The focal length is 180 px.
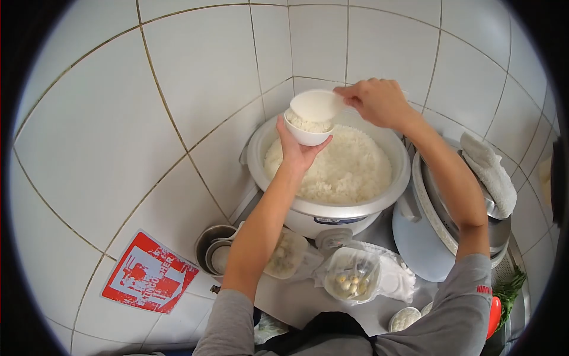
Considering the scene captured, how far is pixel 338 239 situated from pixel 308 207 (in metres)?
0.180

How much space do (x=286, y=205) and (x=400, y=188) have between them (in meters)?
0.279

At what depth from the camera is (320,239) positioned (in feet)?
1.530

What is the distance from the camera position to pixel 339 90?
26.0 cm

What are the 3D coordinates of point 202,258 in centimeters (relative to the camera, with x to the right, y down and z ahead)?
(-24.7, 22.0, 45.2)

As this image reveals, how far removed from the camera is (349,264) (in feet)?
1.521

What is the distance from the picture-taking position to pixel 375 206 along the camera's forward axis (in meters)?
0.347

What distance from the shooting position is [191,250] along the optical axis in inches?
18.27

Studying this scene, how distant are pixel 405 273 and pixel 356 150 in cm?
44.3

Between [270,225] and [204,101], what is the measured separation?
364 mm

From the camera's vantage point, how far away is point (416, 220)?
36.2 cm

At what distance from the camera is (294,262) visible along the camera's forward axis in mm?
484

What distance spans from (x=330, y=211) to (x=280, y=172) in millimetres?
123

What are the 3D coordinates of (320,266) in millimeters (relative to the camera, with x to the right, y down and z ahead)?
(92, 236, 465)

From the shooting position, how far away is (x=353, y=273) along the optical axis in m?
0.444

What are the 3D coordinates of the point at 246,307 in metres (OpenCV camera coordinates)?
(-0.055, 0.164, 0.194)

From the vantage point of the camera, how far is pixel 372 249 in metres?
0.526
